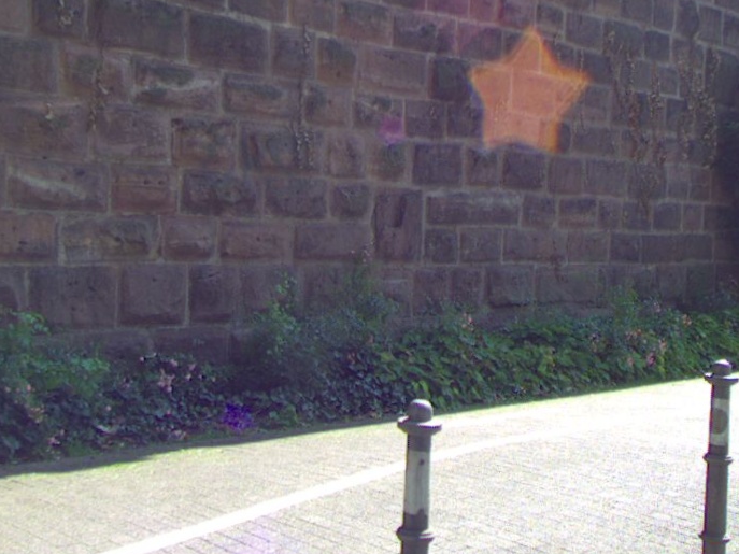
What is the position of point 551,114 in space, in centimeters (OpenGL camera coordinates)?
(195, 169, -1166)

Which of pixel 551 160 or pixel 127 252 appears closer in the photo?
pixel 127 252

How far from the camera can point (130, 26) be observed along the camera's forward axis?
25.9 feet

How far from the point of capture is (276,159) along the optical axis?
893 centimetres

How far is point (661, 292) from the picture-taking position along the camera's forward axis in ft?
43.7

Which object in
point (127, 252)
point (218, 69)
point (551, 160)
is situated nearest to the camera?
point (127, 252)

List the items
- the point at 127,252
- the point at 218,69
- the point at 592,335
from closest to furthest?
the point at 127,252
the point at 218,69
the point at 592,335

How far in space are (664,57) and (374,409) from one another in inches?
286

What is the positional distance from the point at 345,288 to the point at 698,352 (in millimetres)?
4013

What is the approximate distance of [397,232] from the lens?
32.7 ft

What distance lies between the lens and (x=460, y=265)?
1068 cm

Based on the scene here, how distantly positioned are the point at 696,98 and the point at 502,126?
383 cm

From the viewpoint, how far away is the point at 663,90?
43.2 feet

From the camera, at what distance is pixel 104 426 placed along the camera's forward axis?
661cm

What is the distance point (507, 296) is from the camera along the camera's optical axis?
11126 mm

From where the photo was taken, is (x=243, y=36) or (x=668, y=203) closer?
(x=243, y=36)

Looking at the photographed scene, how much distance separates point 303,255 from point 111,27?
2.55m

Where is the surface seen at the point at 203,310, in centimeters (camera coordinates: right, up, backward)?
(-133, -25, -849)

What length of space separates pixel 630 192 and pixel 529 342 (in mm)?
3654

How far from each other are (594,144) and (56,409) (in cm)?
753

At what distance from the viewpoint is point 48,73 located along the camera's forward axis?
7.47 metres

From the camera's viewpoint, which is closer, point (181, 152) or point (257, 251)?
point (181, 152)

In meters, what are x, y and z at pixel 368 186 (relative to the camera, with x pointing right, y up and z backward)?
(-0.02, 0.79, -9.74)
